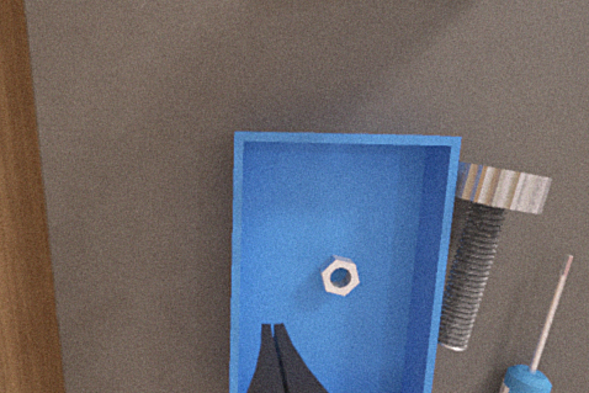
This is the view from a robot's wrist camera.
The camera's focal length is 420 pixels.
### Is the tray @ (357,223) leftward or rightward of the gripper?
Right.

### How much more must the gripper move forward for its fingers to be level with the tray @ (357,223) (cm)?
8.7 cm.

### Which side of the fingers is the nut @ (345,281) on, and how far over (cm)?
Right by 4.3 cm.

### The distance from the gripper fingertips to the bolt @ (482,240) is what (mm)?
117 mm.

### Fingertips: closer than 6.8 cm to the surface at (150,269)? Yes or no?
No.

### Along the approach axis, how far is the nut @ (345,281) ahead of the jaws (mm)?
81 mm.

